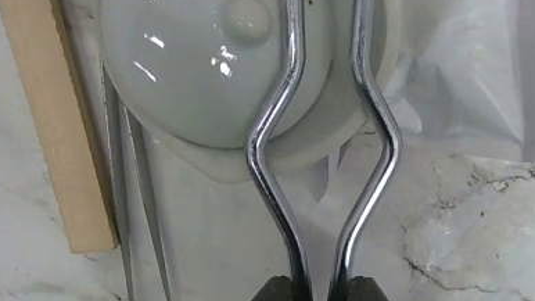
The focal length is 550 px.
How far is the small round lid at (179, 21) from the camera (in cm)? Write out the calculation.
True span ≈ 3.8 cm
Edge pixels: (99, 15), (284, 30)
Span in pixels = √((284 - 99)² + (30 - 15)²) = 186 px
Distance = focal length × true span / span in pixels = 550 × 3.8 / 186 = 11.2 cm
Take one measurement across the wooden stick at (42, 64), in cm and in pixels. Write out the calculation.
True span ≈ 1.3 cm
Edge pixels: (18, 71), (70, 57)
Span in pixels = √((70 - 18)² + (71 - 57)²) = 54 px
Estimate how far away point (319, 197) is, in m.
0.158
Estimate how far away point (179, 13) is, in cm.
10.9
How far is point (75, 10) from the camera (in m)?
0.135
